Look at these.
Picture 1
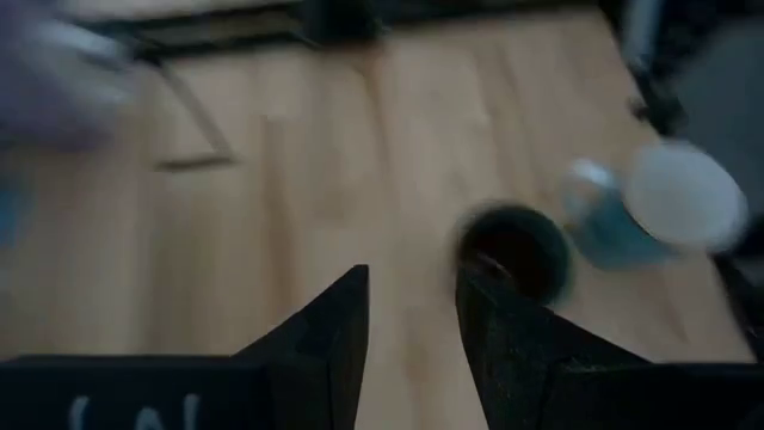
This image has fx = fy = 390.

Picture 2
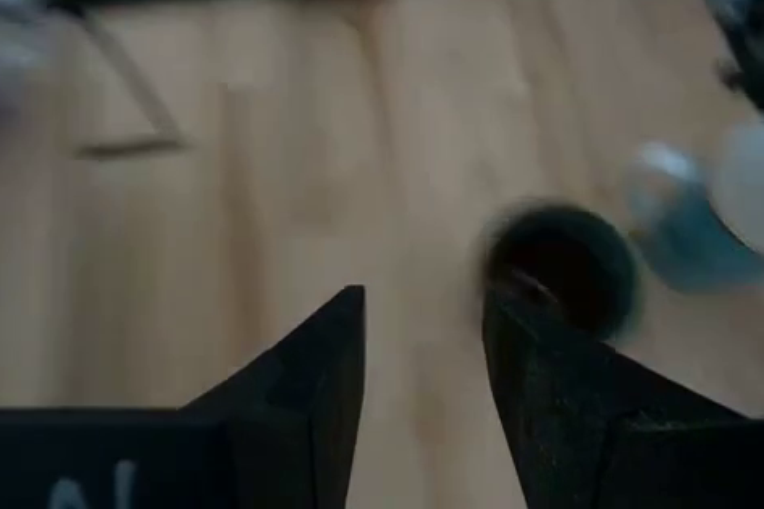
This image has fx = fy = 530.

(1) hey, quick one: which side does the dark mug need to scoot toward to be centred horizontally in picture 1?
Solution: left
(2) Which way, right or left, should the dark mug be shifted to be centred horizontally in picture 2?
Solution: left
